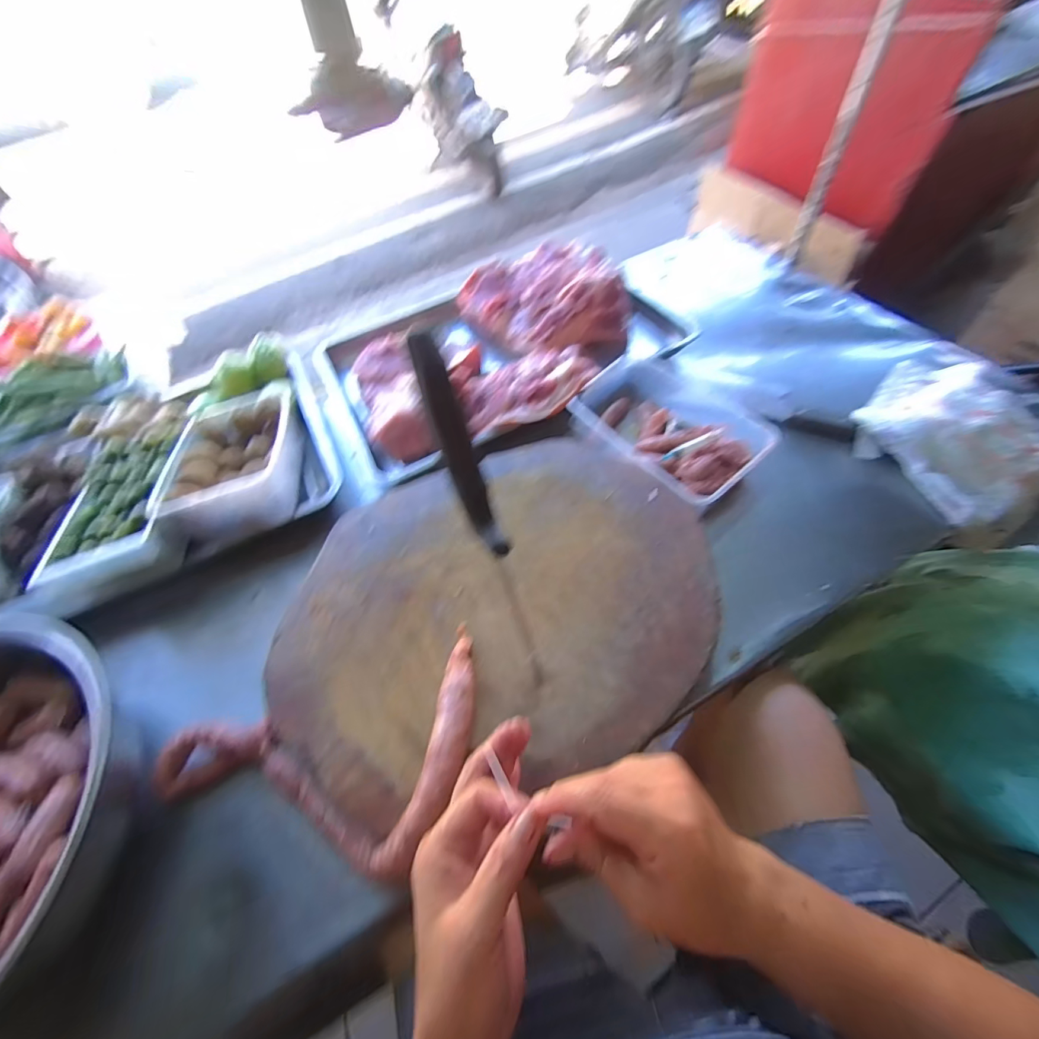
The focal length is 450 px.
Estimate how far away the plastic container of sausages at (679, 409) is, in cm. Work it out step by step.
Edges: (601, 374), (745, 475)
Real size ≈ 25.0 cm
Size in the image = sqrt((745 - 601)^2 + (475 - 374)^2) = 176 px
Distance = focal length * real size / size in the image = 450 * 25.0 / 176 = 63.9 cm
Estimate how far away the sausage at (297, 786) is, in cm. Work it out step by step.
Edges: (155, 790), (474, 671)
Real size ≈ 32.8 cm
Size in the image = sqrt((474 - 155)^2 + (790 - 671)^2) = 340 px
Distance = focal length * real size / size in the image = 450 * 32.8 / 340 = 43.4 cm
